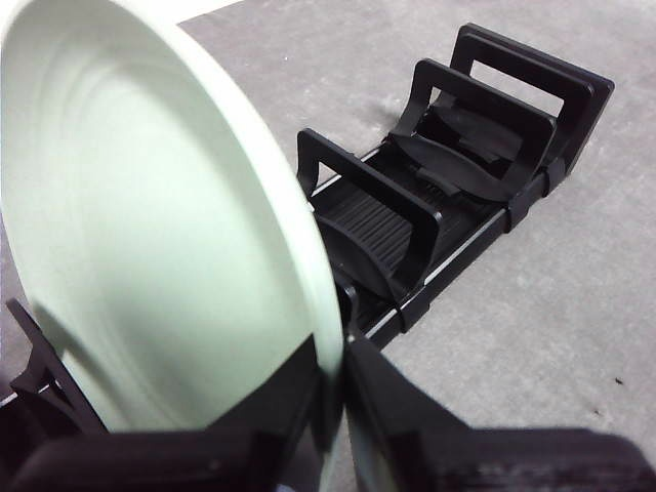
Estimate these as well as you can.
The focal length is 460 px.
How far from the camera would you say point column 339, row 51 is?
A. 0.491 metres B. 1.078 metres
A.
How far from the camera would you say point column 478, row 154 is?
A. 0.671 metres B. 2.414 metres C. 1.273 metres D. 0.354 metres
D.
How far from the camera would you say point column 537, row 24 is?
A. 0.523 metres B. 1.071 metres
A.
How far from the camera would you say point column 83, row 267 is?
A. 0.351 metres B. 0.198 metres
B.
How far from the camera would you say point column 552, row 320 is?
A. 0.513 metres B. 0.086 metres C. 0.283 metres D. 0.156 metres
C.
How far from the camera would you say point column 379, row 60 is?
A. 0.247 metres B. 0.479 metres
B.
